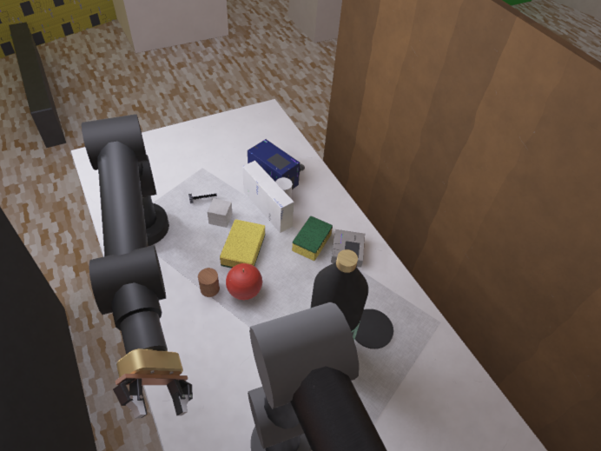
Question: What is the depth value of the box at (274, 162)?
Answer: Approx. 115.2 cm.

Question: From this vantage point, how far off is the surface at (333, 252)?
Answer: Approx. 105.4 cm.

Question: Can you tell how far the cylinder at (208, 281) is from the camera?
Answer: Approx. 96.2 cm.

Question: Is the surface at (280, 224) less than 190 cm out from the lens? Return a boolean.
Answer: True

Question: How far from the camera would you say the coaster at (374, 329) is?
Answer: Approx. 96.3 cm.

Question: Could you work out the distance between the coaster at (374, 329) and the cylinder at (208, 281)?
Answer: Approx. 34.8 cm.

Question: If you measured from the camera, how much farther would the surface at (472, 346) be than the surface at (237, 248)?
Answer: Approx. 27.1 cm.

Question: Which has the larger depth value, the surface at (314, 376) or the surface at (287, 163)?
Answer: The surface at (287, 163).

